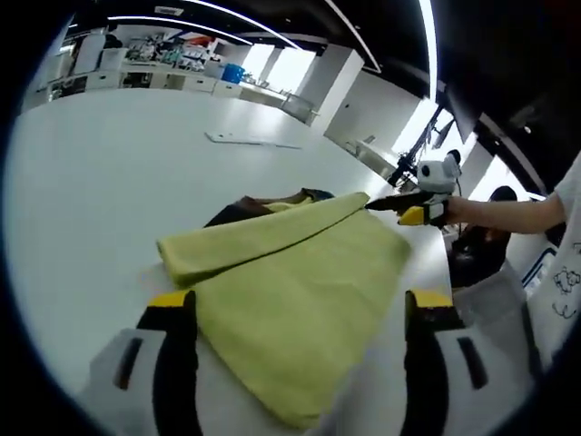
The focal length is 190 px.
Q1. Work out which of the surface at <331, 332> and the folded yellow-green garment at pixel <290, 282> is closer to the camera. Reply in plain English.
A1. When the surface at <331, 332> and the folded yellow-green garment at pixel <290, 282> are compared by distance to the camera, the closer is the surface at <331, 332>.

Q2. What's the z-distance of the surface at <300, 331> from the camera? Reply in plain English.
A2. The camera is separated from the surface at <300, 331> by 13.0 cm.

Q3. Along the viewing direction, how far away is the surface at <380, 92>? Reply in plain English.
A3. The distance from the camera to the surface at <380, 92> comes out to 412.4 cm.

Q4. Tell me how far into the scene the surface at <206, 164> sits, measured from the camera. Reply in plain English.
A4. The surface at <206, 164> appears at a camera distance of 26.4 cm.

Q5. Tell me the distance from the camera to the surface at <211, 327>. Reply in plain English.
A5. From the viewpoint of this photo, the surface at <211, 327> is 10.1 cm away.

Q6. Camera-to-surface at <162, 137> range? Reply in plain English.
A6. In camera coordinates, the surface at <162, 137> has a depth of 26.5 cm.

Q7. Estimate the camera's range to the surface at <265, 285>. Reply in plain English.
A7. Looking through the camera, the surface at <265, 285> is about 15.5 cm away.

